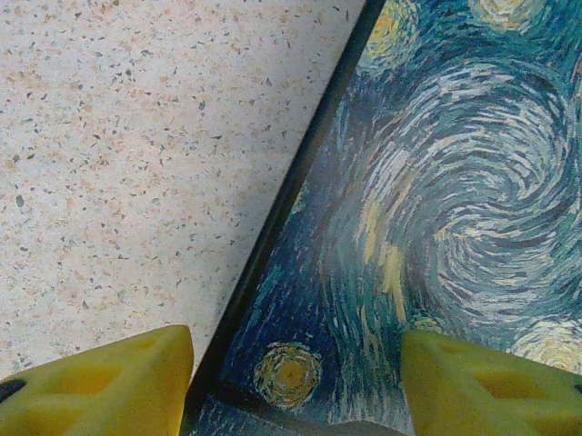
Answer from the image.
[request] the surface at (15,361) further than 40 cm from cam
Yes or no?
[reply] No
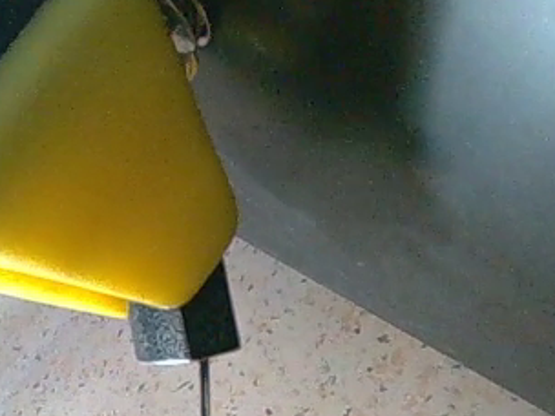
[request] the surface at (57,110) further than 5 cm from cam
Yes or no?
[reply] Yes
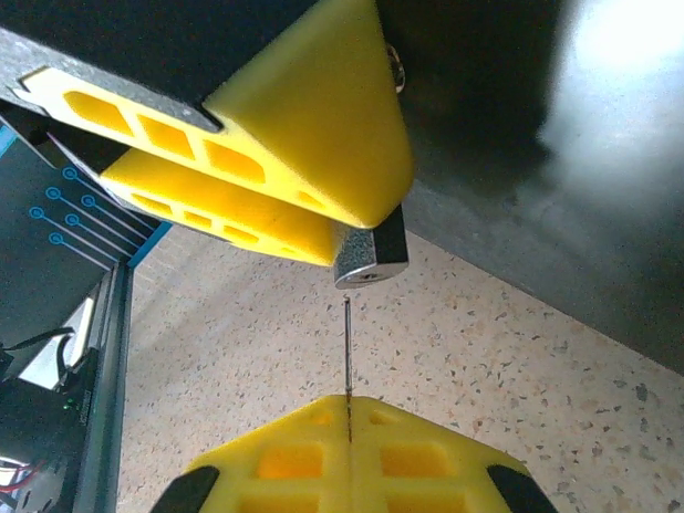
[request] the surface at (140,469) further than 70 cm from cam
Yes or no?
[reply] No
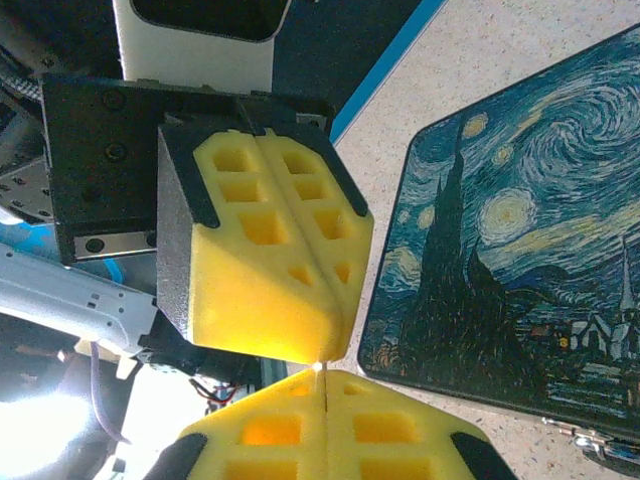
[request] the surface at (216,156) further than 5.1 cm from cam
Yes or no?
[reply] Yes
